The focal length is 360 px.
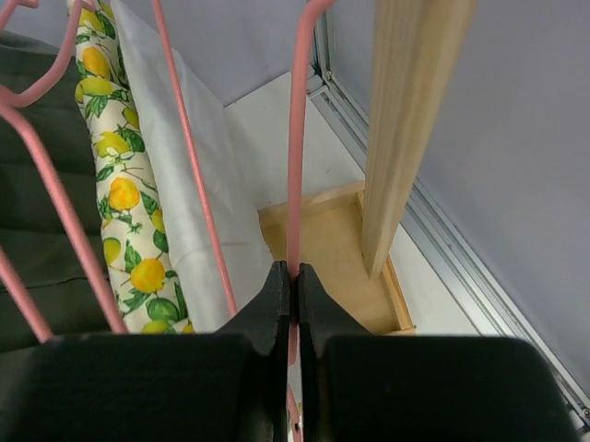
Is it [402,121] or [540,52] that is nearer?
[402,121]

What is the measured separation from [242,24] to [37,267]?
44.3 centimetres

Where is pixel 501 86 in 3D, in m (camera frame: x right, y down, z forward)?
(0.196, -0.135, 0.347)

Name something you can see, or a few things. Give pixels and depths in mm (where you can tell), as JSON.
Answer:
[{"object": "lemon-print garment", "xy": [121, 184], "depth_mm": 233}, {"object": "thin pink wire hanger", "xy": [295, 138]}, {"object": "pale wooden upright post", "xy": [406, 121], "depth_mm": 169}]

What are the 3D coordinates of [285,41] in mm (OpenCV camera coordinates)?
(-23, -317, 620)

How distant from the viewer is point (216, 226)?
9.14 inches

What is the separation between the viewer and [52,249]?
0.998 feet

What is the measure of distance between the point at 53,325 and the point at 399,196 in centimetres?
29.9

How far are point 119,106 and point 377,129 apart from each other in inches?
7.17

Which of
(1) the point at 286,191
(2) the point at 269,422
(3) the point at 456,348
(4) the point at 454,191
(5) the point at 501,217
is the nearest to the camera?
(3) the point at 456,348

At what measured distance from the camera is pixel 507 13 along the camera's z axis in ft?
0.98

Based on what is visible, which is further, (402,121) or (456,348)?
(402,121)

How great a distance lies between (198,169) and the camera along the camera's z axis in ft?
0.80

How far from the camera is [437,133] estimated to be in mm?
496

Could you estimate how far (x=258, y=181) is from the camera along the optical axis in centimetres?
62.1

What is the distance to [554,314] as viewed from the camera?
0.47 metres

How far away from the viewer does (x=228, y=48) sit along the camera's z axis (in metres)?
0.57

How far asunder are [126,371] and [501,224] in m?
0.53
